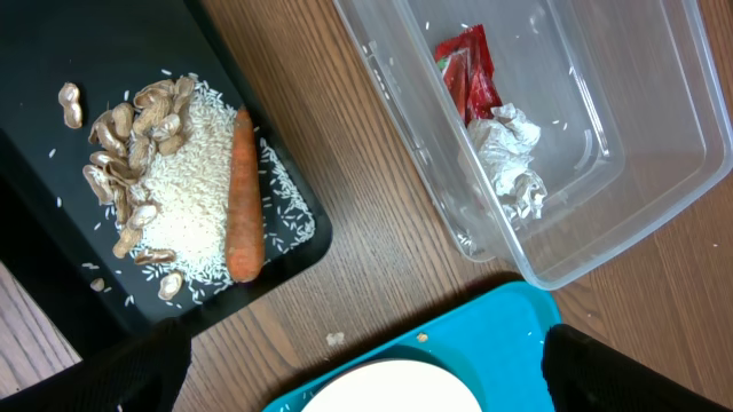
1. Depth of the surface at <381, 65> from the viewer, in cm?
29.9 cm.
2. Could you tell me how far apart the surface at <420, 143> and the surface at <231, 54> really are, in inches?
6.4 in.
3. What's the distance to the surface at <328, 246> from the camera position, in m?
0.301 m.
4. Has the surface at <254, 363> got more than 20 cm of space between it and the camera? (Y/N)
Y.
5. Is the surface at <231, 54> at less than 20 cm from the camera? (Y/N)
N.
